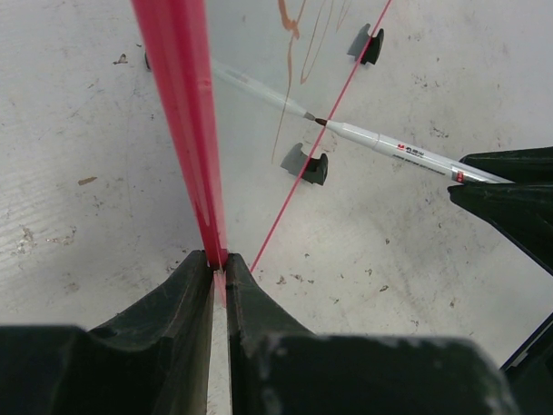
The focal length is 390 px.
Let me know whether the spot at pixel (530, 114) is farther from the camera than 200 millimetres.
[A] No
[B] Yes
B
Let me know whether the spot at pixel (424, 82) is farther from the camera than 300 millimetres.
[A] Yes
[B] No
A
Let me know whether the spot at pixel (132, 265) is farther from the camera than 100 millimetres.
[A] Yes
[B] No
A
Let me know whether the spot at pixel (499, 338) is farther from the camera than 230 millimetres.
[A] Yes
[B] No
A
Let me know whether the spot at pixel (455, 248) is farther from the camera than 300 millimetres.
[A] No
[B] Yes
B
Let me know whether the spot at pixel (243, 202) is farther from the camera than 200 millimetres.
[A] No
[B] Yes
B
